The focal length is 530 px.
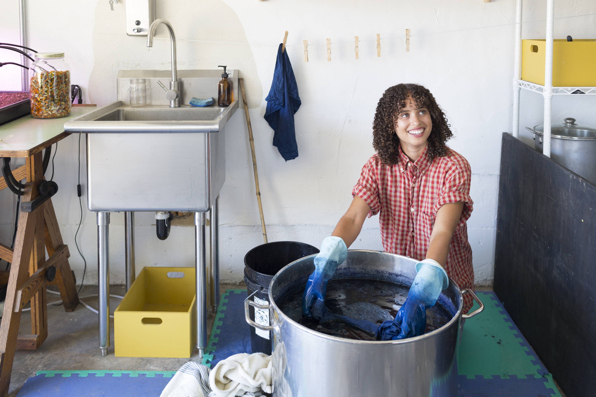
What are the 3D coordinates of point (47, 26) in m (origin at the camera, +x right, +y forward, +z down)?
(-1.36, 2.90, -0.94)

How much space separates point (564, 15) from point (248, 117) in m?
1.80

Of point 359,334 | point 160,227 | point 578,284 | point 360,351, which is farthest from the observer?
point 160,227

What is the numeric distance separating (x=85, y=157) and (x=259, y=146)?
101 cm

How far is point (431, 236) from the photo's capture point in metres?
1.99

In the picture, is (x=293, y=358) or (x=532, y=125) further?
(x=532, y=125)

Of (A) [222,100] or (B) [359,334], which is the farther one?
(A) [222,100]

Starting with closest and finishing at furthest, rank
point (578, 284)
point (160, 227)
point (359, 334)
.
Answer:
point (359, 334) → point (578, 284) → point (160, 227)

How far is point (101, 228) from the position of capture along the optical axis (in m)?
2.42

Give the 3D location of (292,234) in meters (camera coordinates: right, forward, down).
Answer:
(-0.03, 3.21, 0.22)

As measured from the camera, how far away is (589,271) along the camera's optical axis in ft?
6.56

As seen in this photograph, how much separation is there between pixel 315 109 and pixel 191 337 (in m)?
1.40

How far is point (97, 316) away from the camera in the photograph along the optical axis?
2.89m

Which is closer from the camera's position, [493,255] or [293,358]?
[293,358]

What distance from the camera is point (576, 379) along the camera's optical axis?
2115 mm

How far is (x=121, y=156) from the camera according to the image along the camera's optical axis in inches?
89.4

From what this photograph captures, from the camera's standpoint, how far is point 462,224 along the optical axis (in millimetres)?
2102

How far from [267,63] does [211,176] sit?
0.91m

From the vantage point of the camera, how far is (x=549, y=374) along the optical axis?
2355mm

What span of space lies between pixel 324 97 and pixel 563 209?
1374mm

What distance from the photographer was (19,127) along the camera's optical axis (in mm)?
2377

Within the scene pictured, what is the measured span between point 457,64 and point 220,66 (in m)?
1.30

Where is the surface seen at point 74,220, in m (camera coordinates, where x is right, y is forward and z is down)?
(-1.33, 3.16, 0.13)
